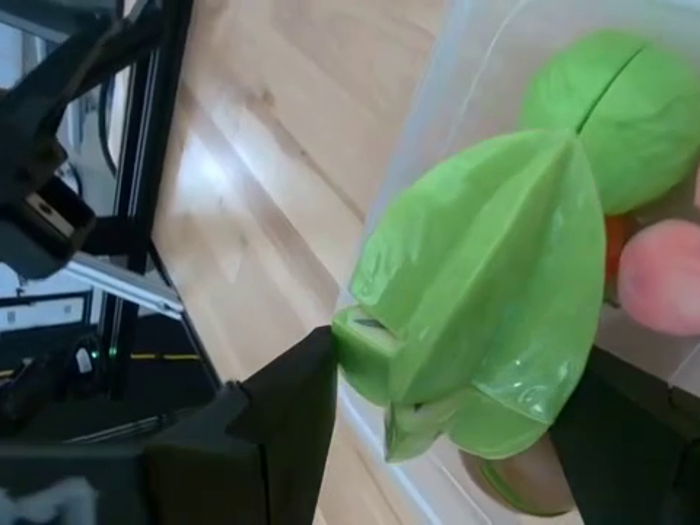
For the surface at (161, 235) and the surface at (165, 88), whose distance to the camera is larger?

the surface at (161, 235)

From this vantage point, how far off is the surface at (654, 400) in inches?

2.5in

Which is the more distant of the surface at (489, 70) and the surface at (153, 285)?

the surface at (153, 285)

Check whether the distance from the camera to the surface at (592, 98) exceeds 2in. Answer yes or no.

yes

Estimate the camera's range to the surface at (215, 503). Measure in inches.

2.0in

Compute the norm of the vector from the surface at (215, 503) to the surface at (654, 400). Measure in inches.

2.4in

